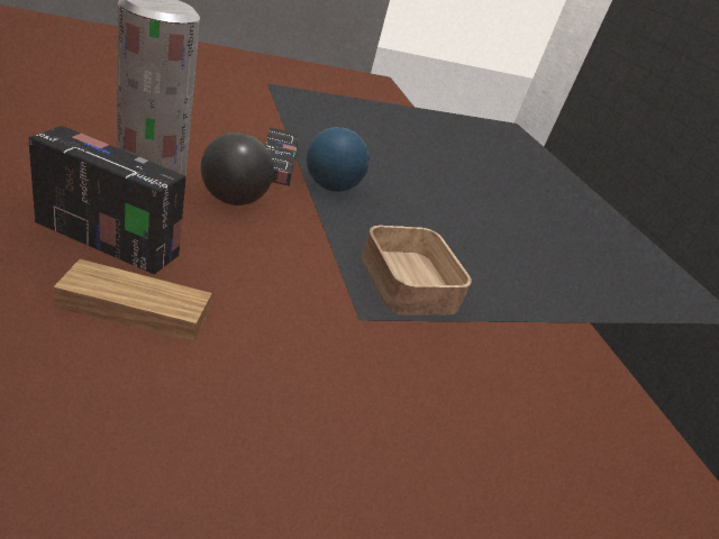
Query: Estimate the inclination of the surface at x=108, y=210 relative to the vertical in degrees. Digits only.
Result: 0
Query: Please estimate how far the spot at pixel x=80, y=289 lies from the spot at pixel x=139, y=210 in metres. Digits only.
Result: 0.058
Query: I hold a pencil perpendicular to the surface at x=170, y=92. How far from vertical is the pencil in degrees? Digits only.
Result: 90
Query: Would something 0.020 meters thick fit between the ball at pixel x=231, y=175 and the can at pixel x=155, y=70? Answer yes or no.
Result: no
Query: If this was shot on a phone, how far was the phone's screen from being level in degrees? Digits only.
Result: 56
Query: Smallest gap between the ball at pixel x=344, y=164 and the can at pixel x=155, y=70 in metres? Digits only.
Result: 0.102
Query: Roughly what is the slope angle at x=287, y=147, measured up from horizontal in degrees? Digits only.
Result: 0
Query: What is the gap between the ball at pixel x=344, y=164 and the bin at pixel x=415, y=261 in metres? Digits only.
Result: 0.074
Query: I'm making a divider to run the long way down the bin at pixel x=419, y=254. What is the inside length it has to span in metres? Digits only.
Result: 0.071
